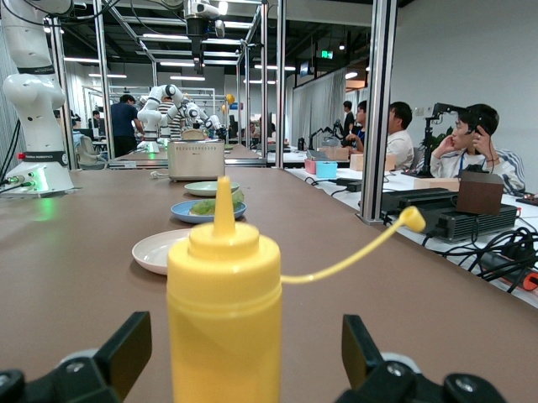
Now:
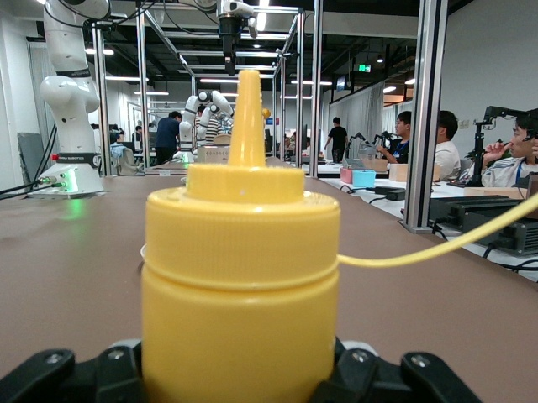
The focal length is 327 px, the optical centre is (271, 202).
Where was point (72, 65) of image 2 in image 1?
[35, 62]
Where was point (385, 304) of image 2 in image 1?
[341, 289]
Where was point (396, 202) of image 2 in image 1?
[355, 194]
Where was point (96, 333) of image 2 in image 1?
[109, 327]
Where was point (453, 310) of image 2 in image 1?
[393, 291]
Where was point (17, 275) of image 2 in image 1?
[18, 280]
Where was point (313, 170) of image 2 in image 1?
[279, 160]
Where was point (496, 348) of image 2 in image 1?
[419, 318]
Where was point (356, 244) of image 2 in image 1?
[318, 237]
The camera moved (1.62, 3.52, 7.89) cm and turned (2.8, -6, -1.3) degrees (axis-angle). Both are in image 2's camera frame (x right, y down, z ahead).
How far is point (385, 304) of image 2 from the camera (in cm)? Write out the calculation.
In image 1: (341, 289)
Lens distortion: small
Corrected for the turn = (341, 289) rotated by (-2.8, 6, 1.3) degrees = (377, 311)
Disparity in x = 377 - 385 = -8 px, too small to triangulate
Depth: about 38.1 cm
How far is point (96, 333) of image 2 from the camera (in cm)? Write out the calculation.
In image 1: (109, 327)
Lens distortion: small
Corrected for the turn = (109, 327) rotated by (-2.8, 6, 1.3) degrees = (144, 336)
Disparity in x = 144 - 96 = 48 px
Pixels from centre = 144 - 271 = -127 px
Depth = (focal length * move right - pixels from centre * move ahead) / disparity = (327 * 1.62 - (-127) * 7.89) / 48 = (529.74 - (-1002.03)) / 48 = 1531.77 / 48 = 31.9 cm
